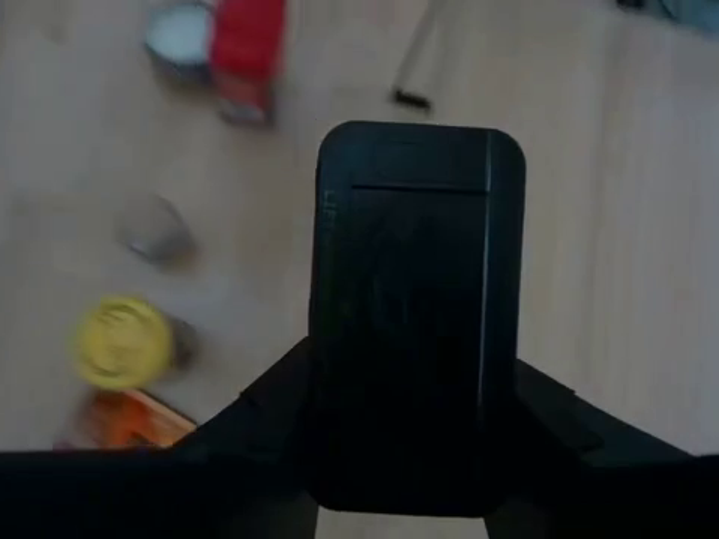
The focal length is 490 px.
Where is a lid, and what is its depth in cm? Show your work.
Pixel: (125, 344)
Endpoints: (77, 342), (171, 342)
Apparent size = 171 - 77 = 94 px
Actual size: about 4.7 cm
Depth = focal length * actual size / apparent size = 490 * 4.7 / 94 = 24.5 cm
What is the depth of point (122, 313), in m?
0.253
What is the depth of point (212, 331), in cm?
36.1
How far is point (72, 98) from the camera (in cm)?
38.2
